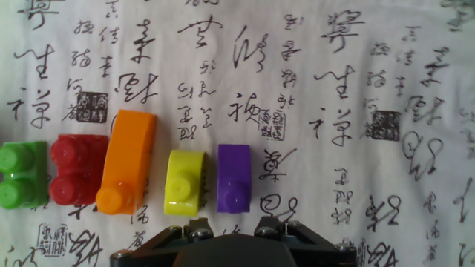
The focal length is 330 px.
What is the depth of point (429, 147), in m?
0.352
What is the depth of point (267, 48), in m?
0.347
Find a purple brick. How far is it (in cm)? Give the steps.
Position in the image: (234, 178)
Endpoints: (233, 213), (235, 145)
Span in pixels = √((235 - 233)² + (213 - 145)²) = 68 px
True span ≈ 6.6 cm
Depth = focal length · true span / span in pixels = 330 · 6.6 / 68 = 32.0 cm
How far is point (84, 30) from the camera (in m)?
0.339
